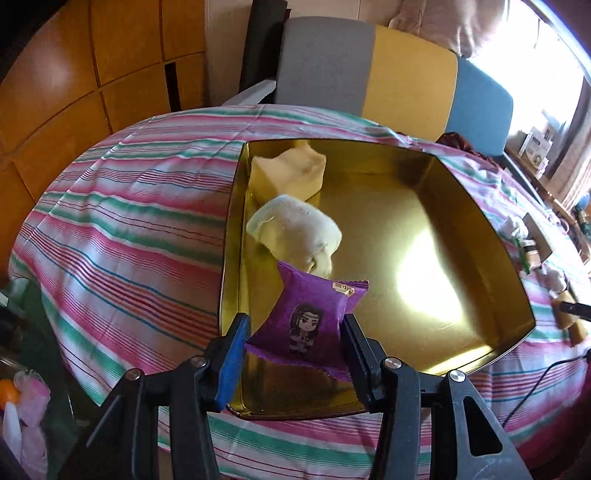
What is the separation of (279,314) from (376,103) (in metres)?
0.966

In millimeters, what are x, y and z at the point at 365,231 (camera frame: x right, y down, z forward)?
(76, -28, 233)

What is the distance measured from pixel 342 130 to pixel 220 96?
3.648ft

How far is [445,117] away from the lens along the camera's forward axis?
2.185 ft

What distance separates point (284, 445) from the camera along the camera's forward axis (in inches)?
4.58

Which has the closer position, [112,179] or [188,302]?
[188,302]

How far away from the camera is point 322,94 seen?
75.3 centimetres

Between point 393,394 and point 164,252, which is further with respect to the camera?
point 164,252

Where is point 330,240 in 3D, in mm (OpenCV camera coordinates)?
(28, -13, 173)

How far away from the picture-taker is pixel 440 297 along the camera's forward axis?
7.49 inches

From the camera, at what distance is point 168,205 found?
249 mm

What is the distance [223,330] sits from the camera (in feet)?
0.392

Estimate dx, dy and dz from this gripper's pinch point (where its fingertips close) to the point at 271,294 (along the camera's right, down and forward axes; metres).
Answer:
(-0.018, -0.005, 0.053)

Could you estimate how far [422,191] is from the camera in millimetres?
290

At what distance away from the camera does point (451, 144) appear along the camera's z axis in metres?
0.529

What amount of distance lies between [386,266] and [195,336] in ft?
0.602

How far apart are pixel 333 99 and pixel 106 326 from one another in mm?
999

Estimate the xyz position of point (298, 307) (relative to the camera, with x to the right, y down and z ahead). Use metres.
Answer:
(0.002, 0.025, 0.110)

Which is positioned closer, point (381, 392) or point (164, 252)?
point (381, 392)

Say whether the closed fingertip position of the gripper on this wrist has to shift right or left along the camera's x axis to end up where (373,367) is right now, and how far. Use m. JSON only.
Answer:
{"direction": "right", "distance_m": 0.030}

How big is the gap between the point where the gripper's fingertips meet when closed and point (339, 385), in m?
0.068

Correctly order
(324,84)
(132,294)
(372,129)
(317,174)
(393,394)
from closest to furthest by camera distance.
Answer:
(393,394), (132,294), (317,174), (372,129), (324,84)

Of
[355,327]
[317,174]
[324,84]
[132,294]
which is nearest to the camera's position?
[355,327]

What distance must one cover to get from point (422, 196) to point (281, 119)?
0.307 m

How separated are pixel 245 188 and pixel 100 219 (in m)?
0.215

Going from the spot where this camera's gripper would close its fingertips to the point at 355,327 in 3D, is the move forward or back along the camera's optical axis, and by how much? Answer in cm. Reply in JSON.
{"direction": "back", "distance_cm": 3.2}

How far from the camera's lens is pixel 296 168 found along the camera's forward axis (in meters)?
0.220
